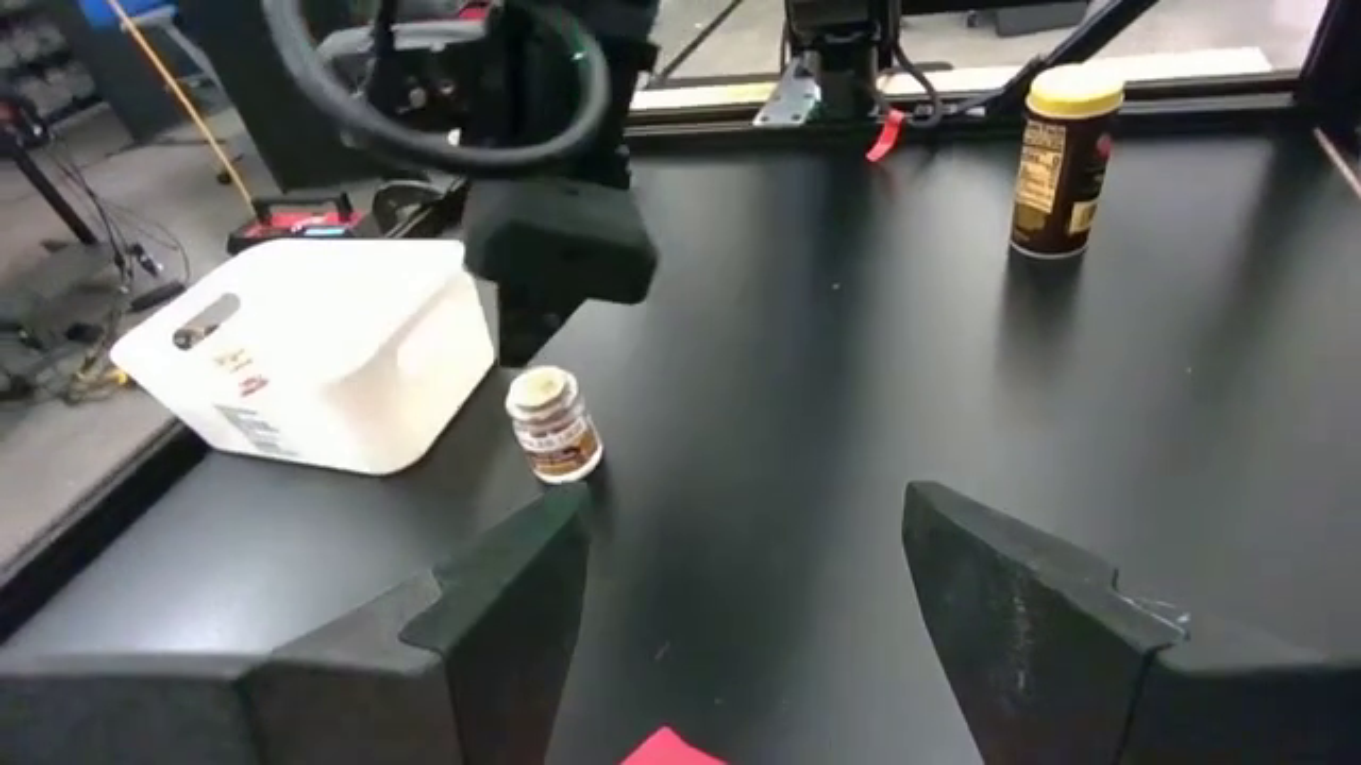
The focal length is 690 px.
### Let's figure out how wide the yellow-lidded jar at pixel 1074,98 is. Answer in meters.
0.05 meters.

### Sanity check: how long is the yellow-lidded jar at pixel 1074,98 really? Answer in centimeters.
11 centimeters.

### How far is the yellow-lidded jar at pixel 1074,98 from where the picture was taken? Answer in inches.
15 inches.

